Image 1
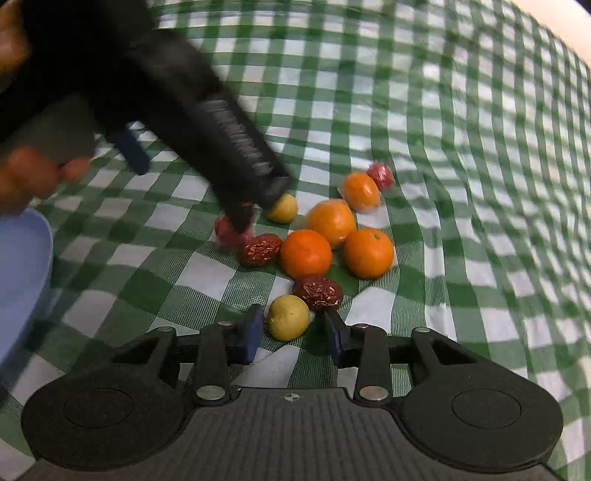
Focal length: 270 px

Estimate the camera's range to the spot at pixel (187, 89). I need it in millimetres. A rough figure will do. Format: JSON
{"estimate_mm": 71}
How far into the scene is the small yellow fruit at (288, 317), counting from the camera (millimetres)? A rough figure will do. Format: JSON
{"estimate_mm": 145}
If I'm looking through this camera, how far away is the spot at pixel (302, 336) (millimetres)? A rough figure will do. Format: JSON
{"estimate_mm": 148}
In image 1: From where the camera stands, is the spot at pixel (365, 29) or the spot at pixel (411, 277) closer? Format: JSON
{"estimate": "spot at pixel (411, 277)"}
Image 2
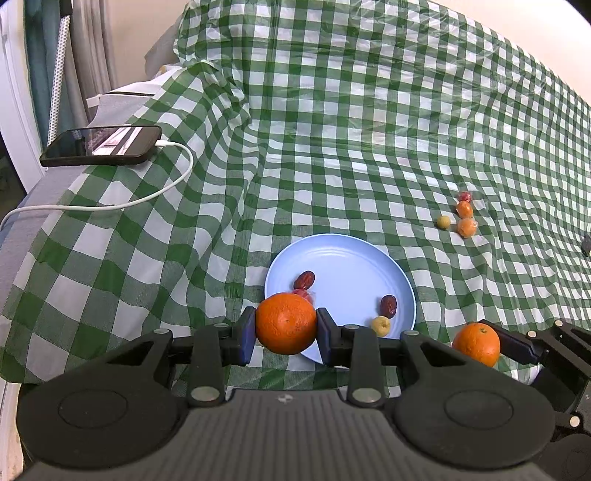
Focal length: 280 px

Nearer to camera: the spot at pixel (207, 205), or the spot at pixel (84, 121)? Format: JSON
{"estimate": "spot at pixel (207, 205)"}
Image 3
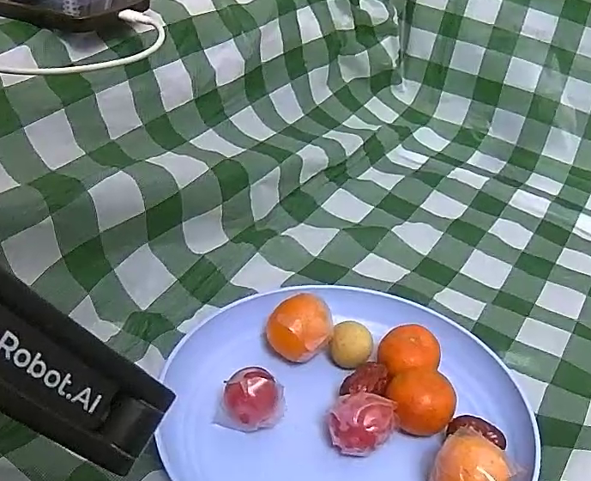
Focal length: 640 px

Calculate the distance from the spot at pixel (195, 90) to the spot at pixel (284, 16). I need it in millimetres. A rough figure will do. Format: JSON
{"estimate_mm": 125}
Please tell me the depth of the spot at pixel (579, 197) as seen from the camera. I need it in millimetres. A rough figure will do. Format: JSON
{"estimate_mm": 578}
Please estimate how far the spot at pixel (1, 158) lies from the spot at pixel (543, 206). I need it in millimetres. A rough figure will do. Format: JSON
{"estimate_mm": 447}
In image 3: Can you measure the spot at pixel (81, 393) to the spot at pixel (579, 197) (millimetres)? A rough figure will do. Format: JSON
{"estimate_mm": 565}
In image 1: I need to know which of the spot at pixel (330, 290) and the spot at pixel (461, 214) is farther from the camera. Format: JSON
{"estimate": "spot at pixel (461, 214)"}
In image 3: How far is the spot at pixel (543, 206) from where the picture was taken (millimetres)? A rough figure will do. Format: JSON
{"estimate_mm": 554}
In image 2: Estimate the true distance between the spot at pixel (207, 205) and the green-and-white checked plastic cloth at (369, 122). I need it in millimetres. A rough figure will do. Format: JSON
{"estimate_mm": 468}
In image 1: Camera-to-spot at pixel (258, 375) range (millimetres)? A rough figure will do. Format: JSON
{"estimate_mm": 127}
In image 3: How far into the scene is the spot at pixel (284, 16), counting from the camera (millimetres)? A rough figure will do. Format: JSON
{"estimate_mm": 544}
